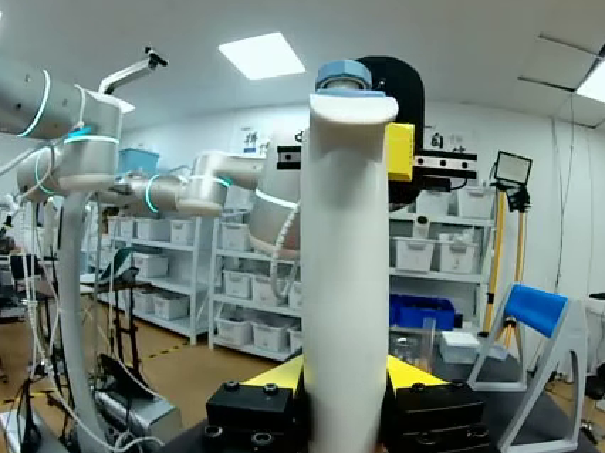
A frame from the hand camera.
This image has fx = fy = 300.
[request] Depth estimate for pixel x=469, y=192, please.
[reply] Approx. 194.0 centimetres
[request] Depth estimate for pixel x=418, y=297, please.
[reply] Approx. 244.7 centimetres
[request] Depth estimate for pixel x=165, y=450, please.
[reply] Approx. 30.7 centimetres
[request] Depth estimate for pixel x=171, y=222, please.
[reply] Approx. 292.2 centimetres
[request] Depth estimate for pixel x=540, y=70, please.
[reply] Approx. 157.8 centimetres
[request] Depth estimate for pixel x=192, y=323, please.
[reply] Approx. 273.0 centimetres
